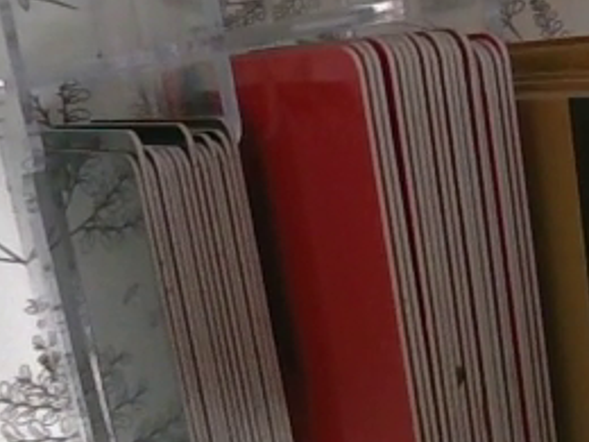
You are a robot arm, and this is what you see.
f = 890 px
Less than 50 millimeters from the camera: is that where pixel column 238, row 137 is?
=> No.
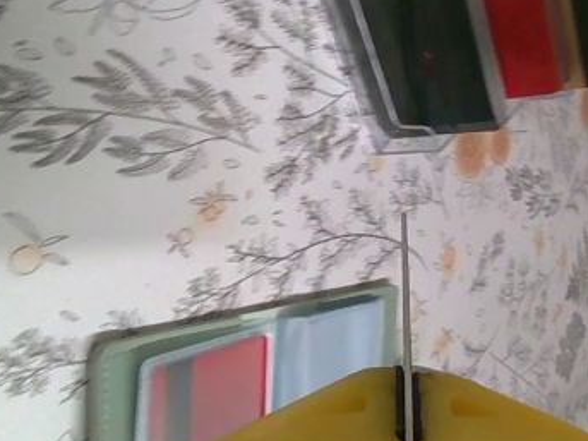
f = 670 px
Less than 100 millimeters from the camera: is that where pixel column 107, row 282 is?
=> No.
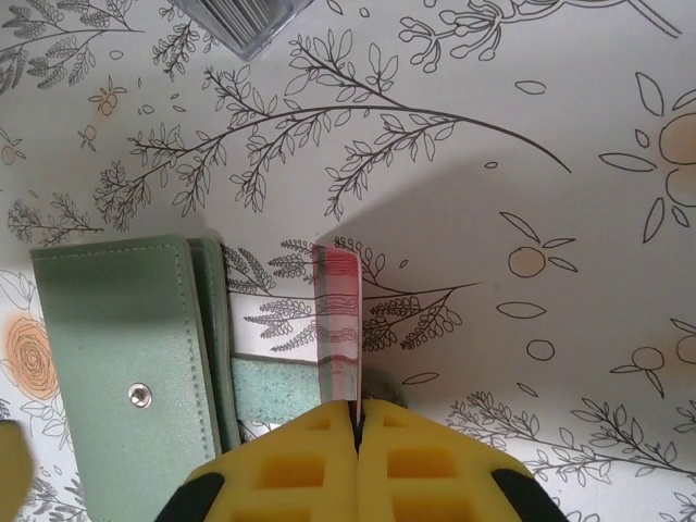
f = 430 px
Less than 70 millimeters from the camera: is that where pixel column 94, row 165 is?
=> No.
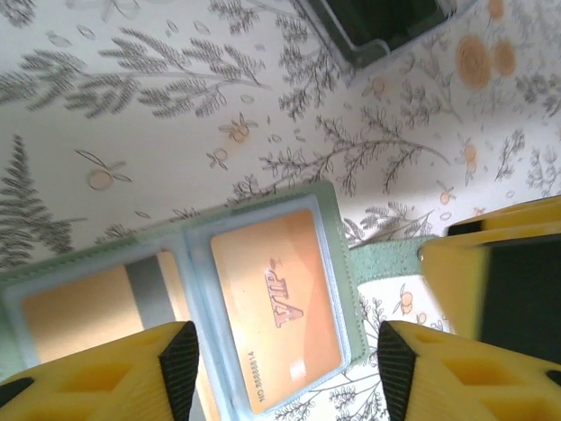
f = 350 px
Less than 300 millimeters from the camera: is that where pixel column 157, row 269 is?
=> Yes.
